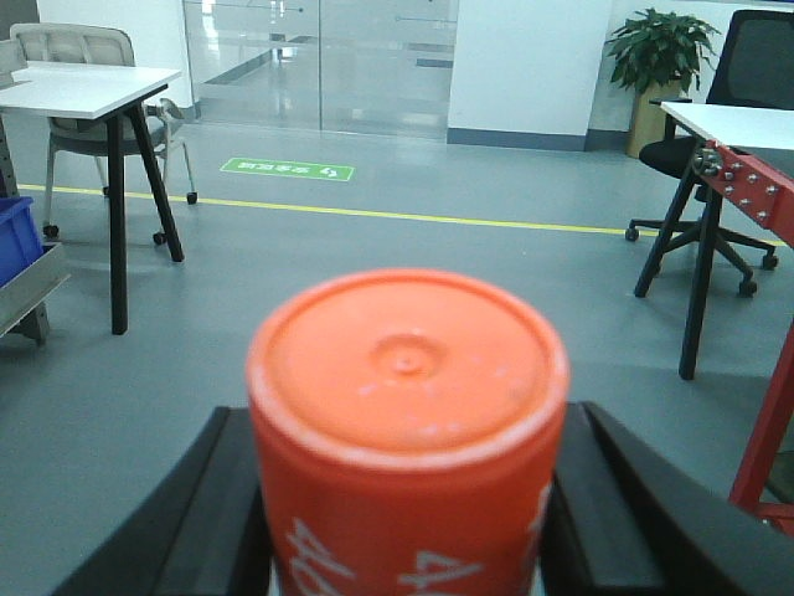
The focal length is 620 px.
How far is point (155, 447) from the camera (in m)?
1.57
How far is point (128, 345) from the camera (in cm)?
197.2
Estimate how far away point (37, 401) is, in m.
1.72
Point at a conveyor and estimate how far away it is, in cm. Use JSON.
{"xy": [747, 185], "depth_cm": 120.1}
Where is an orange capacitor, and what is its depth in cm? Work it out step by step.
Position in the image: (407, 385)
Opposite edges: (254, 432), (561, 432)
Apparent span = 561 − 254 = 307 px
Physical span ≈ 3.8 cm
Distance = focal length × physical span ÷ apparent span = 620 × 3.8 ÷ 307 = 7.7 cm
